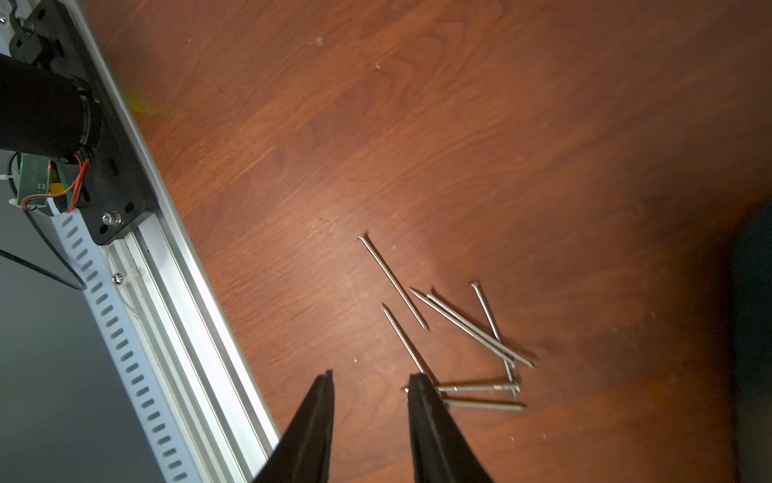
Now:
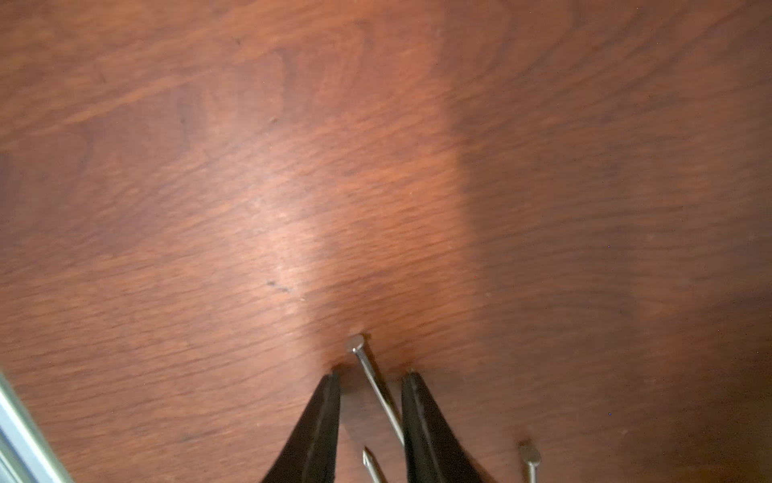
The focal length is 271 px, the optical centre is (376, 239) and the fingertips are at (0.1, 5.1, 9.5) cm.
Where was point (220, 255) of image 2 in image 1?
[298, 211]
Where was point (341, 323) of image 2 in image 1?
[355, 230]
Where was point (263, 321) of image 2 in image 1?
[320, 239]
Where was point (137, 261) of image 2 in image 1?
[267, 224]
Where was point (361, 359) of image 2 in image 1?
[367, 246]
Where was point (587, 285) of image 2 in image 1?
[469, 175]
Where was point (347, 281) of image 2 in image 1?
[353, 208]
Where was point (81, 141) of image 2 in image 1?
[245, 180]
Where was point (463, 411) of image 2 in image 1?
[429, 267]
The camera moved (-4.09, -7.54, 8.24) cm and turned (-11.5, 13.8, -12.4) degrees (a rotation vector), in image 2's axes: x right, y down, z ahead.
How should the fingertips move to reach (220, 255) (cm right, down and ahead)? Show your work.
In image 1: (298, 211)
Lens distortion: small
With the camera's turn undone = (298, 211) rotated by (11.5, -13.8, 12.4) degrees = (230, 121)
Shift in y = 121 − 255 = -134 px
Pixels from centre = 121 − 239 = -118 px
Depth = (focal length × move down − pixels from centre × move ahead) ÷ shift = (271 × (-7.54) − (-118) × 8.24) ÷ (-134) = (-2043.34 − (-972.32)) ÷ (-134) = -1071.02 ÷ (-134) = 8.0 cm
Right of the camera = (x − centre x) × depth ÷ focal length = (220 − 376) × 8.0 ÷ 271 = -4.6 cm
Down from the camera = (y − centre y) × depth ÷ focal length = (255 − 239) × 8.0 ÷ 271 = 0.5 cm
Offset = (right, down, depth) − fingertips = (-4.6, 0.5, 8.0) − (0.1, 5.1, 9.5) = (-4.7, -4.6, -1.5) cm
Between the fingers? no
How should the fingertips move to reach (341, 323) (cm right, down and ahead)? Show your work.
In image 1: (355, 230)
Lens distortion: small
With the camera's turn undone = (355, 230) rotated by (11.5, -13.8, 12.4) degrees = (294, 161)
Shift in y = 161 − 323 = -162 px
Pixels from centre = 161 − 239 = -78 px
Depth = (focal length × move down − pixels from centre × move ahead) ÷ shift = (271 × (-7.54) − (-78) × 8.24) ÷ (-162) = (-2043.34 − (-642.72)) ÷ (-162) = -1400.62 ÷ (-162) = 8.6 cm
Right of the camera ≈ -1.1 cm
Down from the camera ≈ 2.5 cm
Offset = (right, down, depth) − fingertips = (-1.1, 2.5, 8.6) − (0.1, 5.1, 9.5) = (-1.2, -2.6, -0.9) cm
Between the fingers? no
